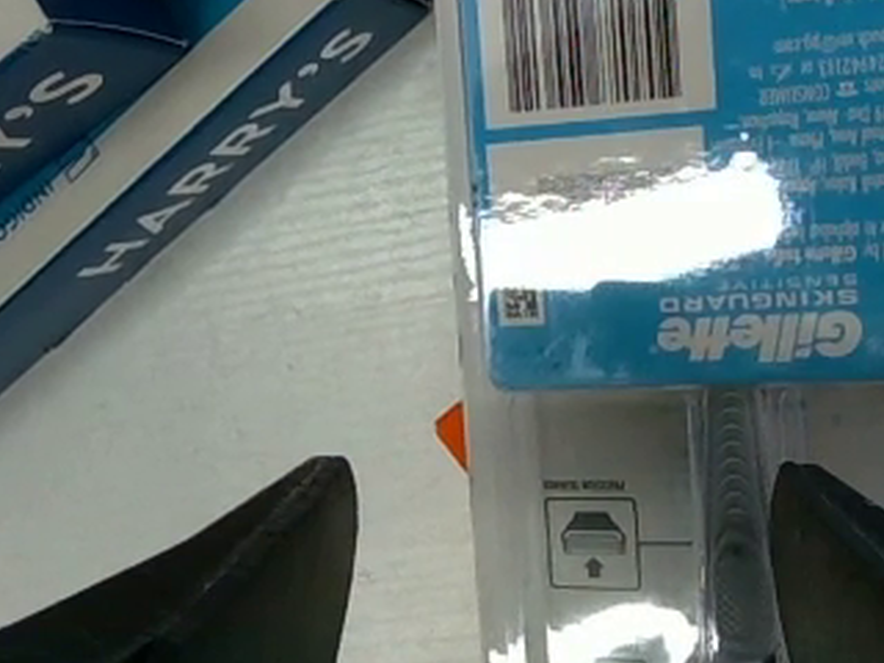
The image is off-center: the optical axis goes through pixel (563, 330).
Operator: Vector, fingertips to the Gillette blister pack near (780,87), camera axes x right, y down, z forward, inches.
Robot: (1.3, -2.1, 0.0)
